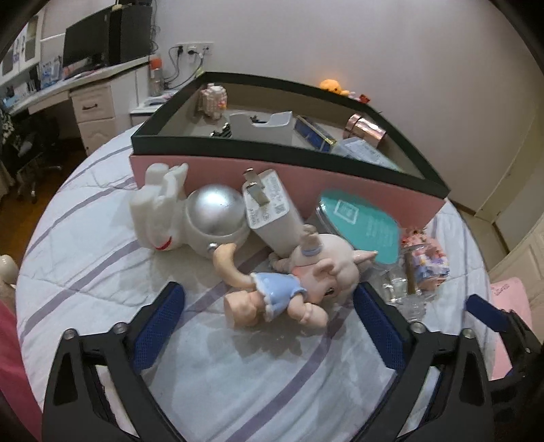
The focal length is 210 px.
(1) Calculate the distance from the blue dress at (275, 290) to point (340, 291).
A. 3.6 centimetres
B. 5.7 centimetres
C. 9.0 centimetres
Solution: A.
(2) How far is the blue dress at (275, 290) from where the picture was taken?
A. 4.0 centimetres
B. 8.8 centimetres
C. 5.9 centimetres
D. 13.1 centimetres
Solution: B.
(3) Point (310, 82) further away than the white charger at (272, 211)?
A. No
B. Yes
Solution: B.
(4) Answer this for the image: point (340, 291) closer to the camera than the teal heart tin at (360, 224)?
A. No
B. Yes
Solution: B.
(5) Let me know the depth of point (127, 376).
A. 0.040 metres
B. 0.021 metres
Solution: A.
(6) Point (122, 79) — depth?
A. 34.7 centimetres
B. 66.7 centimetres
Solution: B.
